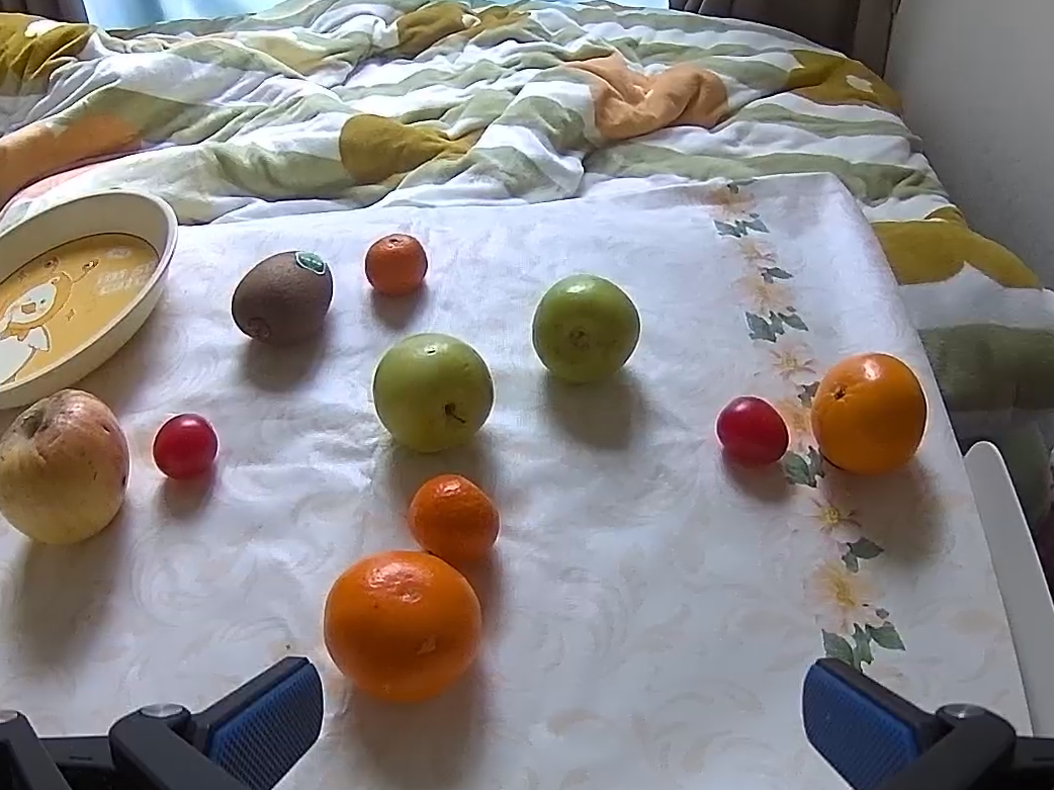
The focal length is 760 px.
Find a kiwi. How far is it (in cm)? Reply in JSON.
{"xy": [280, 304], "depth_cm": 35.9}
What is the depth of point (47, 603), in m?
0.290
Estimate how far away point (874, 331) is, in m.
0.395
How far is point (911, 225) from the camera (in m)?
0.627
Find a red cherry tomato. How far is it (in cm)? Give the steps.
Location: (752, 432)
Opposite edges: (717, 430), (787, 430)
Span in the image = 787 − 717 = 70 px
Physical span ≈ 3.3 cm
Distance from the camera = focal length × physical span / span in the image = 760 × 3.3 / 70 = 35.8 cm
